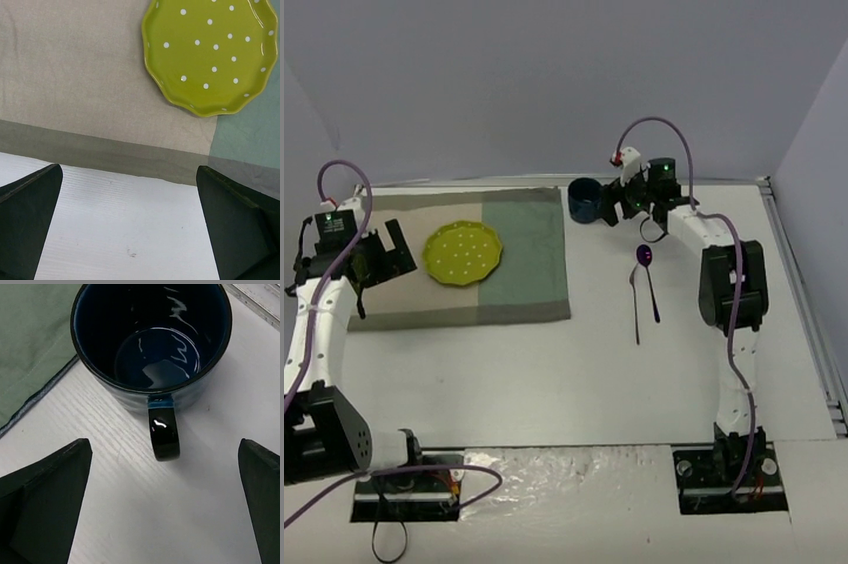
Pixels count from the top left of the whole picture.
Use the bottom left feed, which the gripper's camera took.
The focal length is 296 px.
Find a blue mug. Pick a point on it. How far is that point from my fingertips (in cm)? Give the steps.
Where the fingertips would meet: pixel (162, 444), depth ≈ 14.9 cm
Blue mug: pixel (150, 322), depth ≈ 23.0 cm
Ahead = object depth - fingertip depth = 23.0 - 14.9 = 8.1 cm
Right of the fingertips ≈ -0.9 cm
Down from the fingertips ≈ -8.4 cm
Total distance = √(ahead² + right² + down²) = √(8.1² + (-0.9)² + (-8.4)²) = 11.7 cm
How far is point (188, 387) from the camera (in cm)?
15.5
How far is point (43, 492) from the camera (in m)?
0.093
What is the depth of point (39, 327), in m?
0.248
